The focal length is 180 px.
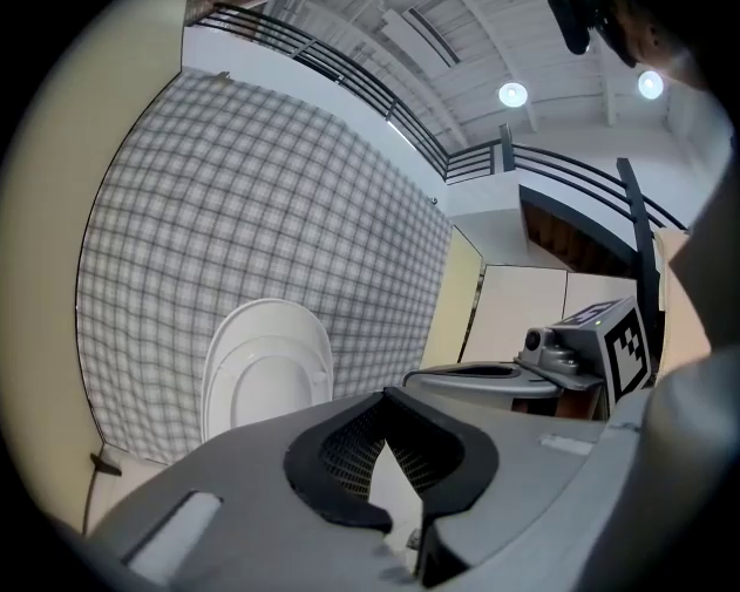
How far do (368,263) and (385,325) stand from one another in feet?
1.145

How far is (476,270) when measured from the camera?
62.38 inches

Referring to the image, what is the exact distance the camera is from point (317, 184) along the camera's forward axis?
2.012 ft

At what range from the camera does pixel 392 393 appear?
0.095m

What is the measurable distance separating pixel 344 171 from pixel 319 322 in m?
0.637

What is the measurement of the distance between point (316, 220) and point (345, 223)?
0.130 metres

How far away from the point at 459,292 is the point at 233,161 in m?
1.641

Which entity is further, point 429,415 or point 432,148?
point 432,148

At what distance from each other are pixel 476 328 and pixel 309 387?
5.717ft

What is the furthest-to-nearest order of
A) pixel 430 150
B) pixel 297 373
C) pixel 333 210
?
pixel 430 150
pixel 333 210
pixel 297 373

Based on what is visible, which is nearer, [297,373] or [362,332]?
[297,373]

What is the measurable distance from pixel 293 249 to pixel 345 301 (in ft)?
1.008

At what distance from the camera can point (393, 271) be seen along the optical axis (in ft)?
3.050

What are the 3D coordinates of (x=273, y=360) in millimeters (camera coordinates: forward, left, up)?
(441, 266, -178)

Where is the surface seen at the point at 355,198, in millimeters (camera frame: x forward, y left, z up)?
(724, 63, 431)

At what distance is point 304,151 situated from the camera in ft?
1.841

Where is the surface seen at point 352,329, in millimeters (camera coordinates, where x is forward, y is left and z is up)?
(813, 82, -159)

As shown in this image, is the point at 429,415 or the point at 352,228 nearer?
the point at 429,415

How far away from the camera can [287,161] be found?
0.539 metres

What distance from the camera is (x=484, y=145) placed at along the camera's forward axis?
6.358ft

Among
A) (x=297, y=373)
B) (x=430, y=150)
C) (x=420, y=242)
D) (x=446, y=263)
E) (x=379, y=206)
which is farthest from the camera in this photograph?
(x=430, y=150)

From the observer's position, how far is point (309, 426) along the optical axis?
64 millimetres

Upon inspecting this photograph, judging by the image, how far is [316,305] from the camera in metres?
0.687
